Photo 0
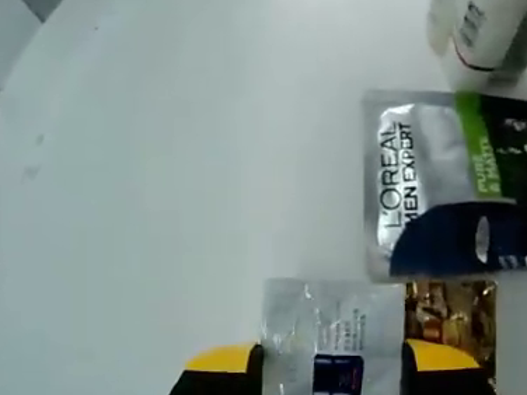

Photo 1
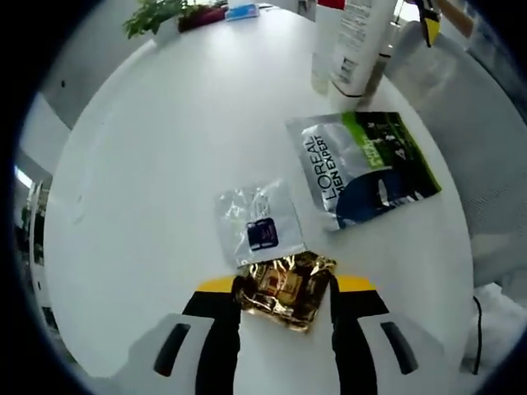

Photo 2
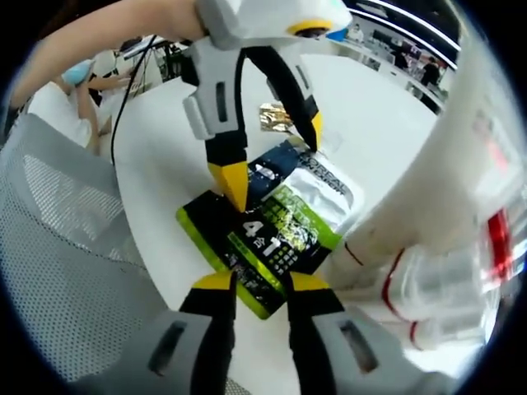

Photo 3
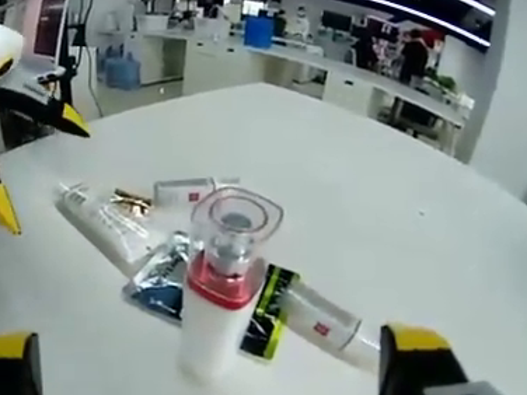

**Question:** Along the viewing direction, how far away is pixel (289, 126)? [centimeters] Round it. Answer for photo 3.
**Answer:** 76

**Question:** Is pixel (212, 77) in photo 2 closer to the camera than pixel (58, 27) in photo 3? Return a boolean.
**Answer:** true

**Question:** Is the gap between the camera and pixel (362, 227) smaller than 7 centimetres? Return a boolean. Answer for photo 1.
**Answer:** false

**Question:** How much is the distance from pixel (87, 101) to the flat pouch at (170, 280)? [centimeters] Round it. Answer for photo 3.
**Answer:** 204

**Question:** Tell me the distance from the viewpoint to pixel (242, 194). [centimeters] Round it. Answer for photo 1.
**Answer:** 15

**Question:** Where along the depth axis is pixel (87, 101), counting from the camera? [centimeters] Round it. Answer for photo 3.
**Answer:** 177

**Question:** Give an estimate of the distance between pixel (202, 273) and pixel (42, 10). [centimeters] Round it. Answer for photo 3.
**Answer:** 76

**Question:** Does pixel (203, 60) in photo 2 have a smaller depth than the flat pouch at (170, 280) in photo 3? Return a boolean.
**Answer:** true

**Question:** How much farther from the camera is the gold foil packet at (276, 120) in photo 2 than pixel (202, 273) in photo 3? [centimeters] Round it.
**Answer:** 8

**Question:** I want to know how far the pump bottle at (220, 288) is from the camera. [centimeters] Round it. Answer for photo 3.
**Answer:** 14

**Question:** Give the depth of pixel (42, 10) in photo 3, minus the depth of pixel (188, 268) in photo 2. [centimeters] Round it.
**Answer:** 33

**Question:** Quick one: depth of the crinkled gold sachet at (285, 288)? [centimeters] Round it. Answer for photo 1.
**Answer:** 12

